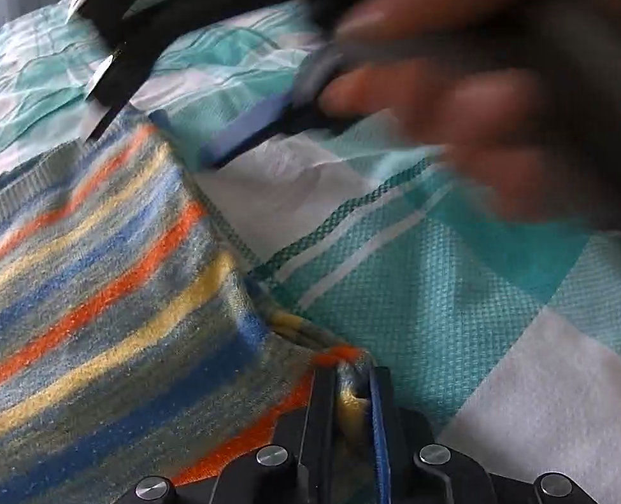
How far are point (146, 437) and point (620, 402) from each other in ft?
0.546

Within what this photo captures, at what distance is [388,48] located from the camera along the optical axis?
0.070 meters

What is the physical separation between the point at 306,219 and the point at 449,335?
0.078 m

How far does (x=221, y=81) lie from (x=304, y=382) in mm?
238

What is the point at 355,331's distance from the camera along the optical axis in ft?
0.442

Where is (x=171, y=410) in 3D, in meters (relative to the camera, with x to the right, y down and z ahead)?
(-0.045, 0.050, 0.113)

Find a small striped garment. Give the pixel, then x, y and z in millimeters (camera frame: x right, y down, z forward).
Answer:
(35,315), at (-118, 24, 136)

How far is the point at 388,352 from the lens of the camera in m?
0.128

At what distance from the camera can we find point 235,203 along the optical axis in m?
0.178

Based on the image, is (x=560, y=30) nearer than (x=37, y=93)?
Yes

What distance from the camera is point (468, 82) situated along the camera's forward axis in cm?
6.3

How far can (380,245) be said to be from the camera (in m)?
0.160

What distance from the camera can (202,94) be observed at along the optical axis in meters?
0.250

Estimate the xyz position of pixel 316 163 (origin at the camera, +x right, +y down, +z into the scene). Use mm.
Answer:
(3, -44, 195)

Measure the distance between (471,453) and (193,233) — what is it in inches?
5.14

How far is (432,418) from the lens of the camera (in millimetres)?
110

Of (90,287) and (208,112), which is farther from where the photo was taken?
(208,112)
